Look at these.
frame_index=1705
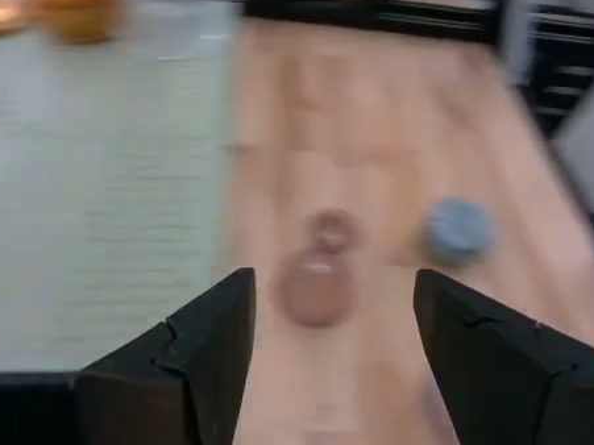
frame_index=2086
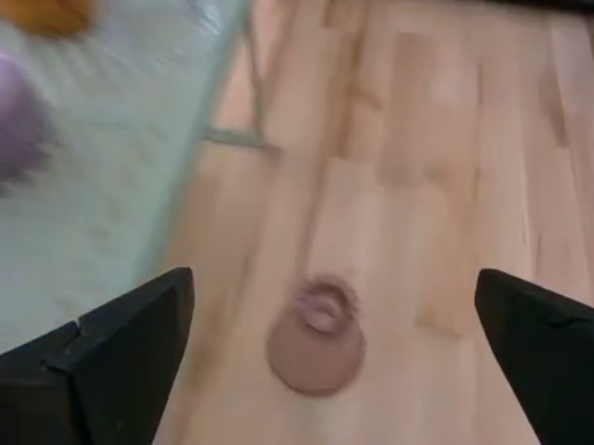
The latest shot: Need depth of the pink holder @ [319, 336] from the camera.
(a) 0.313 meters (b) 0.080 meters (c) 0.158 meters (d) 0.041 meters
a
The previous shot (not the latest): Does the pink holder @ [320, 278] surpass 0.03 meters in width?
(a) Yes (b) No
a
